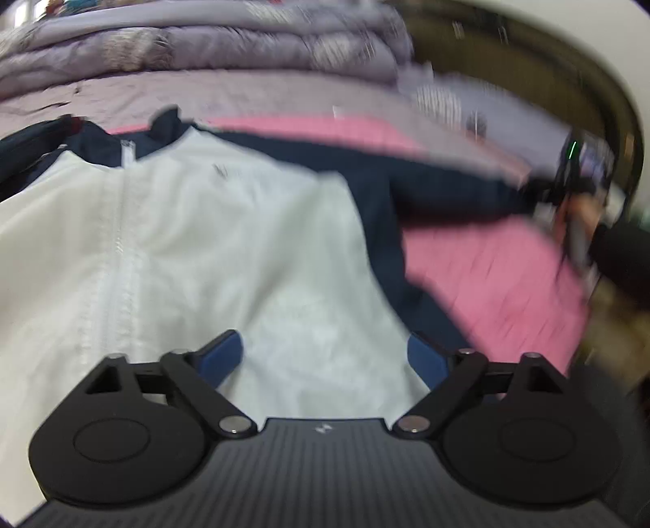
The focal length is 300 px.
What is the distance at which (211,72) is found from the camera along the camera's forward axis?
0.726 m

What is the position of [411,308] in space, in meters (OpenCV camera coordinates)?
(0.062, 0.033, 0.216)

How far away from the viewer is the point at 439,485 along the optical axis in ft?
0.133

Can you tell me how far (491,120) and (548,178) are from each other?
466 millimetres

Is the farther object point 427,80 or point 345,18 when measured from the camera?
point 427,80

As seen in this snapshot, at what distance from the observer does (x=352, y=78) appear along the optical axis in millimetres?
923

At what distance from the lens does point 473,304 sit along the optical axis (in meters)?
0.251

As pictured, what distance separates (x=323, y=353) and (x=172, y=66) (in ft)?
2.837

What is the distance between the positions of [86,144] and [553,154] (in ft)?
3.229

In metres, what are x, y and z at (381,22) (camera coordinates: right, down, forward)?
(0.201, -0.881, 0.841)

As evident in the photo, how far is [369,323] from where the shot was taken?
0.653 feet

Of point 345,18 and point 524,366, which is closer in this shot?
point 524,366

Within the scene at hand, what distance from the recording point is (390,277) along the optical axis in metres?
0.235

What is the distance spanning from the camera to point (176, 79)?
62.9 cm

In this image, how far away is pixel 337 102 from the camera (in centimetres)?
70.9

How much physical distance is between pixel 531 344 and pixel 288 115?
1.868ft

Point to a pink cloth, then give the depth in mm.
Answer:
(500,276), 290 mm
